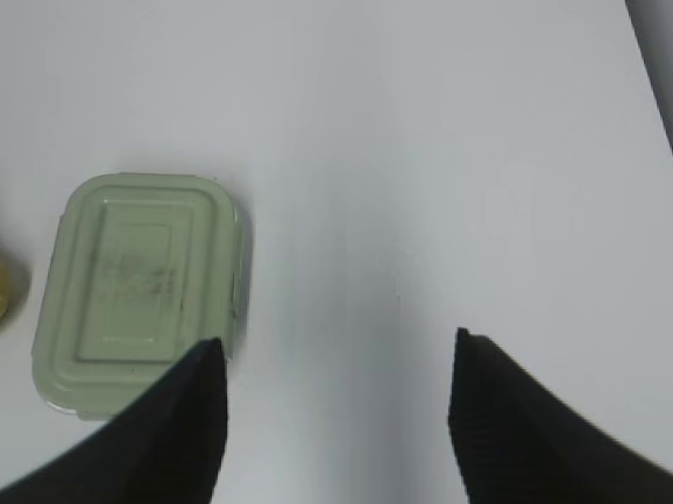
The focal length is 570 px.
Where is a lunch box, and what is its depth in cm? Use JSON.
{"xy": [141, 292], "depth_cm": 31.7}
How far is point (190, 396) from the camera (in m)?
0.092
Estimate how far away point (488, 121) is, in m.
0.445
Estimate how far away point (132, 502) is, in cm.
6.7
